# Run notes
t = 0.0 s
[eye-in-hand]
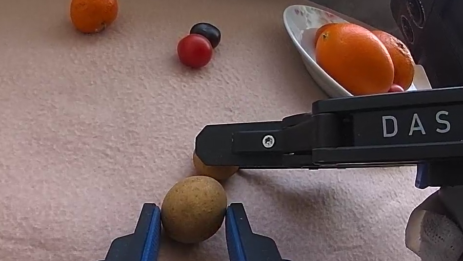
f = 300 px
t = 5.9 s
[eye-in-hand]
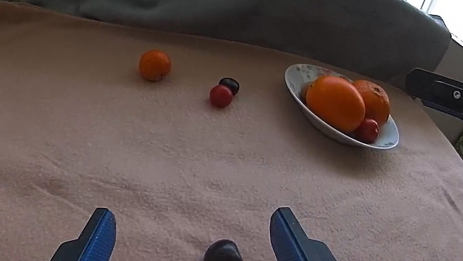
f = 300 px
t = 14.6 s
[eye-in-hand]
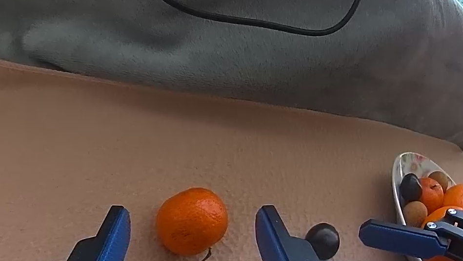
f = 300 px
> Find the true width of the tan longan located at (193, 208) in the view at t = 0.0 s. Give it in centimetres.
Approximately 2.7 cm.
